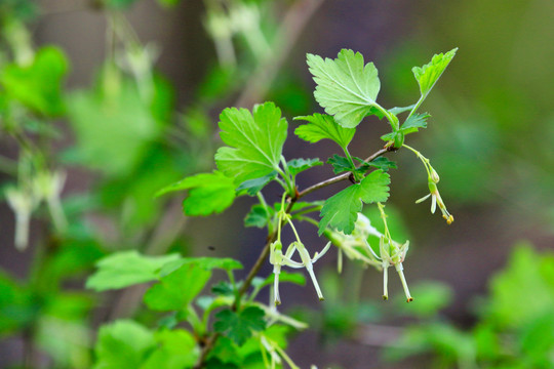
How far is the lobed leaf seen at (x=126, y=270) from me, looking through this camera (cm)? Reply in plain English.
From the lens, the lobed leaf seen at (x=126, y=270) is about 25 centimetres away.
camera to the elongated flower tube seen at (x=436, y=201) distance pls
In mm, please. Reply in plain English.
The elongated flower tube seen at (x=436, y=201) lies at roughly 202 millimetres from the camera.
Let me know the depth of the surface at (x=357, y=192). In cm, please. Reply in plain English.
The range from the camera to the surface at (x=357, y=192) is 20 centimetres.
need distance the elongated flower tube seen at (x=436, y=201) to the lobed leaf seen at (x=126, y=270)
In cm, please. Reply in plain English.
The estimated distance from the lobed leaf seen at (x=126, y=270) to the elongated flower tube seen at (x=436, y=201) is 10 centimetres.
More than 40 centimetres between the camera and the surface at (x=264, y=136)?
No
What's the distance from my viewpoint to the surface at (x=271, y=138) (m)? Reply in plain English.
The surface at (x=271, y=138) is at a depth of 0.21 metres.
